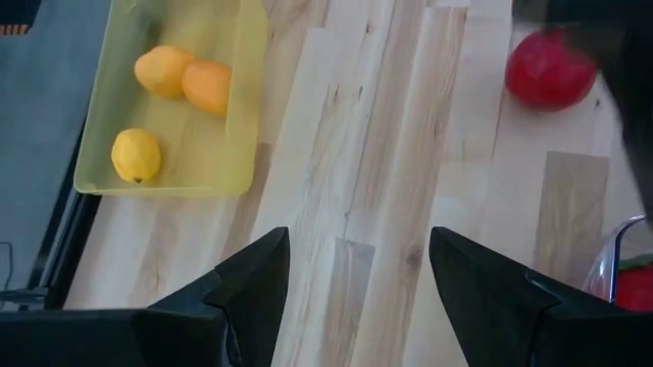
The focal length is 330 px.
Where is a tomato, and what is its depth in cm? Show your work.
Location: (549, 70)
Edges: (519, 45), (576, 102)
Size in pixels = √((576 - 519)² + (102 - 45)²) = 81 px
True size ≈ 6.4 cm
Depth = focal length · true size / size in pixels = 330 · 6.4 / 81 = 26.1 cm
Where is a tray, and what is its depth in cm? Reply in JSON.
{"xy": [216, 29], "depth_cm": 43.4}
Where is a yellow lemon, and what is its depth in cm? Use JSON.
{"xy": [137, 151], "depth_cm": 37.4}
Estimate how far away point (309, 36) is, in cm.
39.0
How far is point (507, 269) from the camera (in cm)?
7.4
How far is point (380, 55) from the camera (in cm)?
35.8
